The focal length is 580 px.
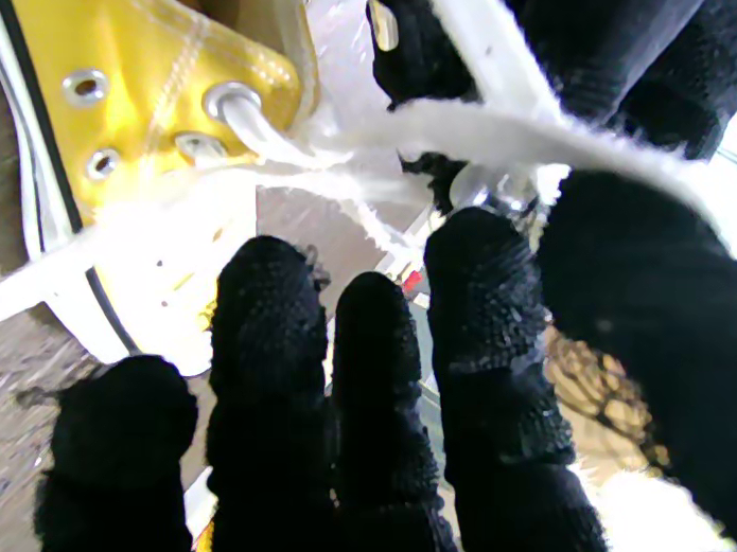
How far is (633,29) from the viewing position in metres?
0.10

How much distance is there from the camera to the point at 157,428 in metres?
0.09

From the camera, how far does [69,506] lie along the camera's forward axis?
86mm

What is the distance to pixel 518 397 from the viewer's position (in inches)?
4.15

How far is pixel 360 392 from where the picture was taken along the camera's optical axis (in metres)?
0.12

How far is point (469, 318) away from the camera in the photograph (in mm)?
102

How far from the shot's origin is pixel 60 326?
22.0cm

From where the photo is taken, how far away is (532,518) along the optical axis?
4.00 inches

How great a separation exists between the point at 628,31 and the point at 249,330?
0.09 m

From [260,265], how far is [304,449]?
0.104ft

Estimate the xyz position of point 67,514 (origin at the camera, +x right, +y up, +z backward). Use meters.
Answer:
(-0.046, -0.036, -0.086)

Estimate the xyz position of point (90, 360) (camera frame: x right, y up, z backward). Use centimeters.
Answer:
(-12.3, -3.7, -25.1)

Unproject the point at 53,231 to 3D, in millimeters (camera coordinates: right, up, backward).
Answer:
(-93, 13, -169)

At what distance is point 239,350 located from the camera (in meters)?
0.10
